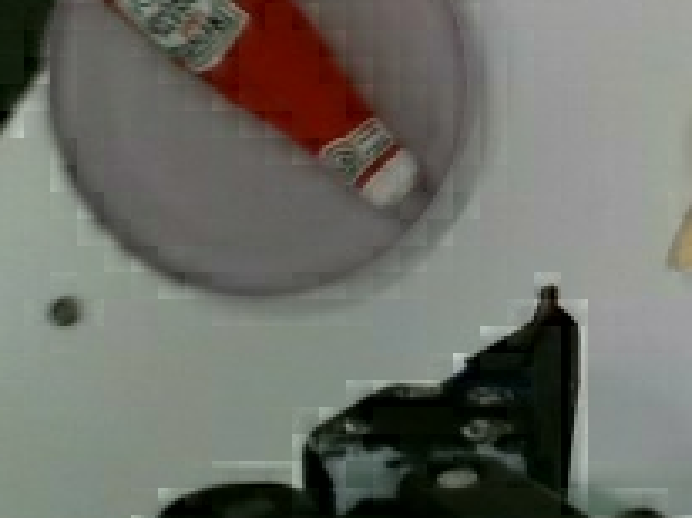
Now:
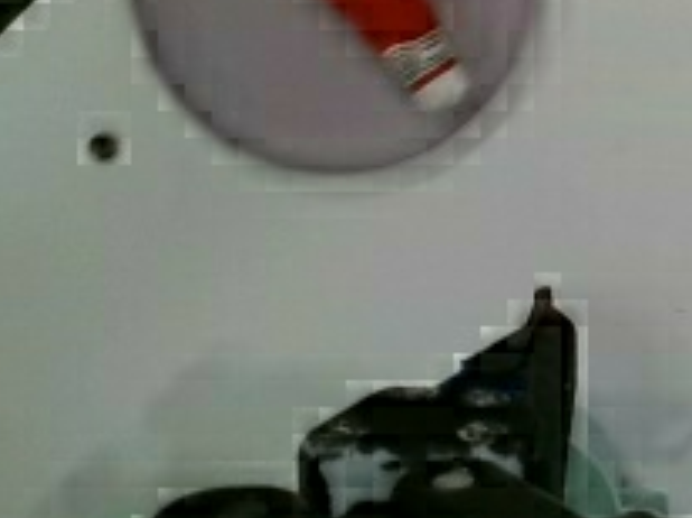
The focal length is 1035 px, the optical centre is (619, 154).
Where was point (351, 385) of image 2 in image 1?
hidden
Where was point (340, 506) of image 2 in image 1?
on the gripper
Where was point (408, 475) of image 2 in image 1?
on the gripper
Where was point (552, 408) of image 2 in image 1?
on the gripper
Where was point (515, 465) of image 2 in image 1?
on the gripper
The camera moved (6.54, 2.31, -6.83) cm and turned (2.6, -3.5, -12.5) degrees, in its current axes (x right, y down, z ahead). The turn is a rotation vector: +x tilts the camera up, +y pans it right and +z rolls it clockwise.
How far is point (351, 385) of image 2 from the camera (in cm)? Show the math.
Match in image 1: hidden, so can't triangulate
Depth ≈ 56.3 cm
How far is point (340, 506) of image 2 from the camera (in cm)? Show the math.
Match in image 1: it moves with the camera, so can't triangulate
Depth ≈ 9.8 cm
